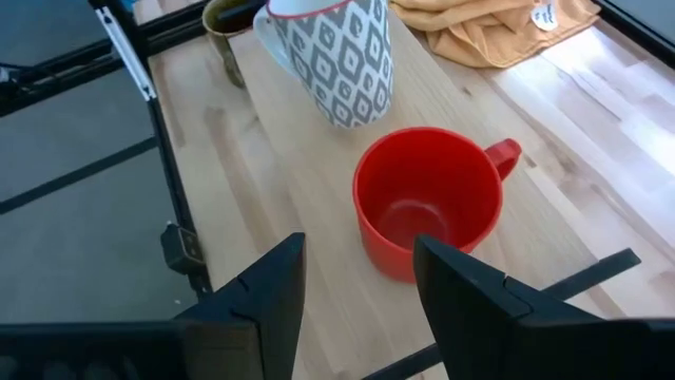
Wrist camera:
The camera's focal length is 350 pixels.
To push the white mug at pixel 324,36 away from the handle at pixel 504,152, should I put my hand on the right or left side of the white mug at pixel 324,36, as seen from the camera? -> Right
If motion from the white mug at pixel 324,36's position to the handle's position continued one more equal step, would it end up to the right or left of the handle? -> Right
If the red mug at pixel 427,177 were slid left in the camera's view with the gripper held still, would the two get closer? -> Yes
